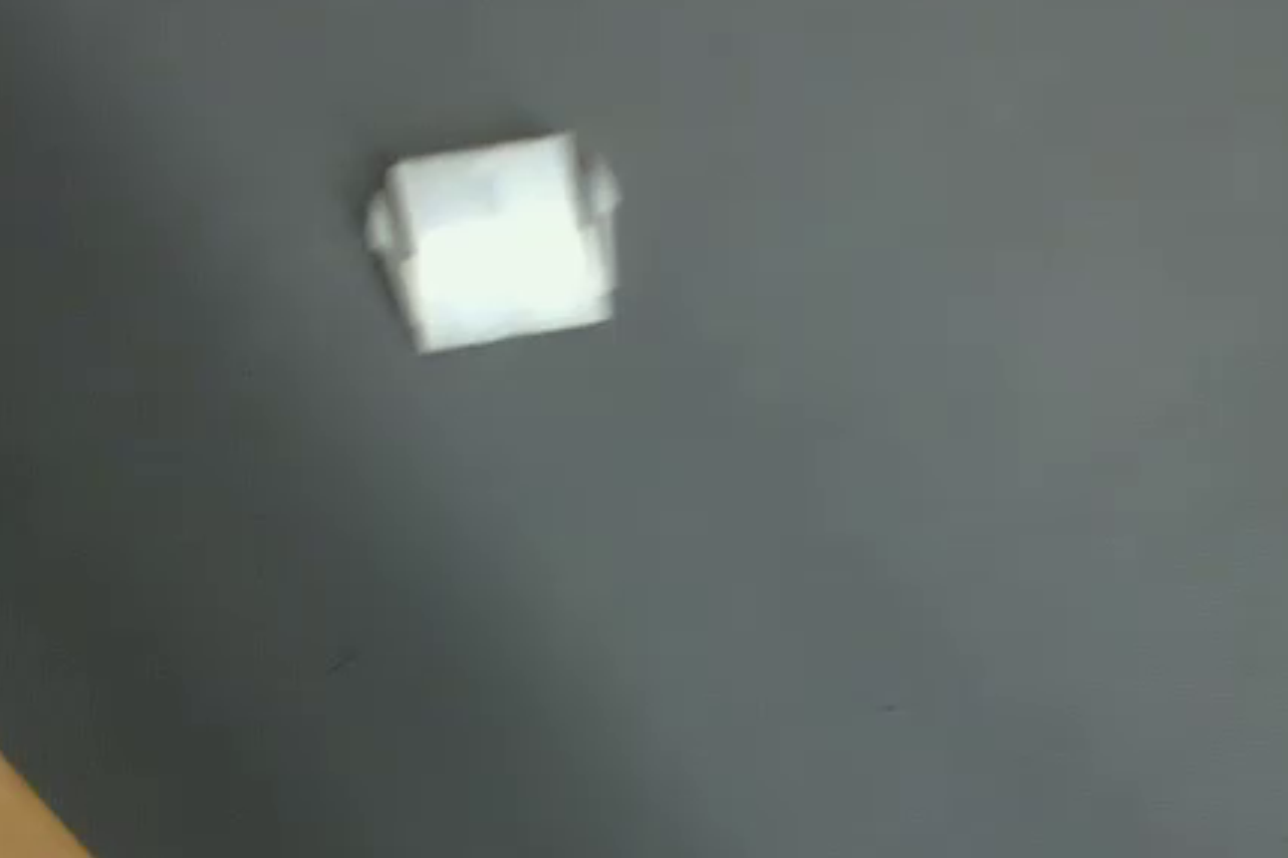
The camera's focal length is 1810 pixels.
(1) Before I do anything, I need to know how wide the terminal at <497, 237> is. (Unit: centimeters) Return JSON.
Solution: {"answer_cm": 3.4}
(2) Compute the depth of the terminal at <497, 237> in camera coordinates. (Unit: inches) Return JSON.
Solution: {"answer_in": 9.7}
